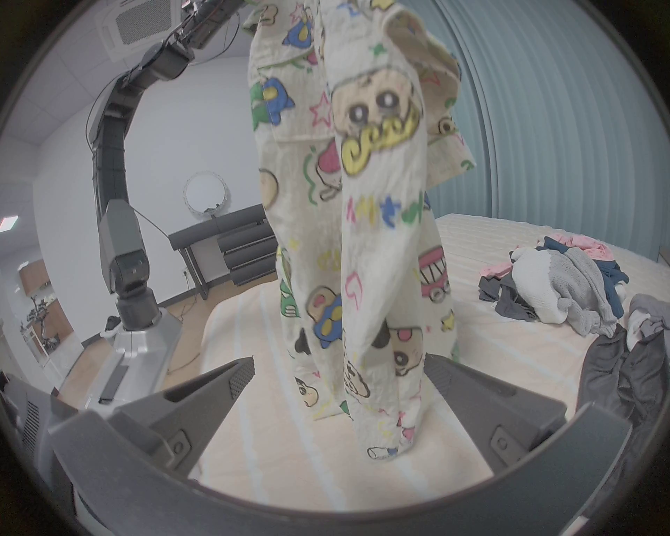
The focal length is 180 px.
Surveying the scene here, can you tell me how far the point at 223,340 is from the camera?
1.190 ft

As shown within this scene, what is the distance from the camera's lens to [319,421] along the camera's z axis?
0.19 m

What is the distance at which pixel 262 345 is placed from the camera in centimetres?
33.5

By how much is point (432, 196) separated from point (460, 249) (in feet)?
3.49

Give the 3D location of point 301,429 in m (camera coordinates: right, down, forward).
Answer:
(-0.041, 0.201, 0.178)

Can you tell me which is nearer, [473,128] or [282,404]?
[282,404]

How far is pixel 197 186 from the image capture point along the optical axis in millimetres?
1560

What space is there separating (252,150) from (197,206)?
0.91 meters

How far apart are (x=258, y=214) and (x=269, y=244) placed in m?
0.34

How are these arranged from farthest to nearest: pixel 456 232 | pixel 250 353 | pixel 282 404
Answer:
1. pixel 456 232
2. pixel 250 353
3. pixel 282 404

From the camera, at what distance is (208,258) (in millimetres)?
1799

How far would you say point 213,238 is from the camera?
1.76m

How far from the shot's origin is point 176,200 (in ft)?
4.87

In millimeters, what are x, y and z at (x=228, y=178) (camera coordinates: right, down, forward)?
(-1208, -1023, 1748)

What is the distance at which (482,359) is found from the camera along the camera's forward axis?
0.20 meters

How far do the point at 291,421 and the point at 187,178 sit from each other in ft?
7.67

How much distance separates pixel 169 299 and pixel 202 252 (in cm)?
71.2

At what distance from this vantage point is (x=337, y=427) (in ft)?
0.58

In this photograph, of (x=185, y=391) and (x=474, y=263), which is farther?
(x=474, y=263)

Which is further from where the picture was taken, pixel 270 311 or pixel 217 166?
pixel 217 166

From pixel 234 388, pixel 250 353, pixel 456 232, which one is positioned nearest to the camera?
pixel 234 388

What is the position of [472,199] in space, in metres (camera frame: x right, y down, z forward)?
(1.015, -0.511, 1.083)

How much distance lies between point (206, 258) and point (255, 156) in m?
1.32
